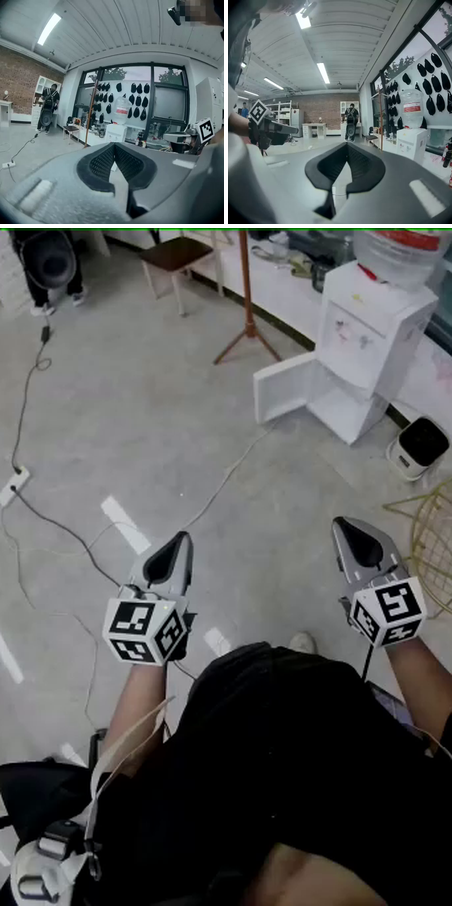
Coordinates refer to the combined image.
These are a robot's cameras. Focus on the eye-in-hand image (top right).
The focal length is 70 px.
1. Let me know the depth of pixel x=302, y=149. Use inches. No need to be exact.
The distance from the camera to pixel x=302, y=149 is 74in.
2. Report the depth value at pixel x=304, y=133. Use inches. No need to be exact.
Looking through the camera, pixel x=304, y=133 is about 130in away.
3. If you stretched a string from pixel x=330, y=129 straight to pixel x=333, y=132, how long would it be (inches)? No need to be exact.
Taking depth into account, pixel x=330, y=129 and pixel x=333, y=132 are 9in apart.
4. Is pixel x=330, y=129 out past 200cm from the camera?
yes
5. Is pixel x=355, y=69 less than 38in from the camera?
no
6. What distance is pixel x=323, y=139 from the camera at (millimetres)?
The distance between the lens and pixel x=323, y=139 is 3041mm.
